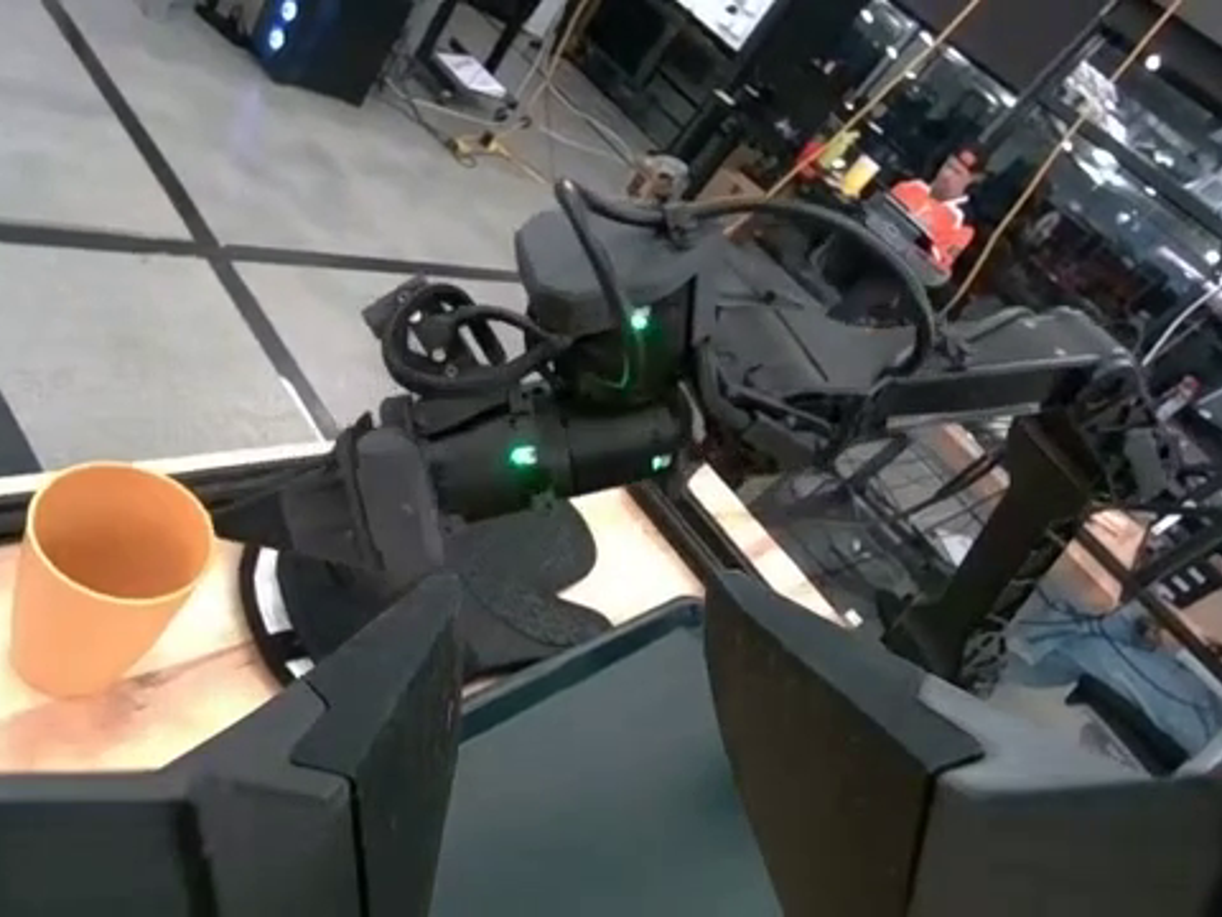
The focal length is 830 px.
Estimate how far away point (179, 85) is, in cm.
286.4
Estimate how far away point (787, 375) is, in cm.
35.4
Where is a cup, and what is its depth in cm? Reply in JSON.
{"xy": [118, 551], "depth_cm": 40.5}
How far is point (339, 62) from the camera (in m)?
3.419
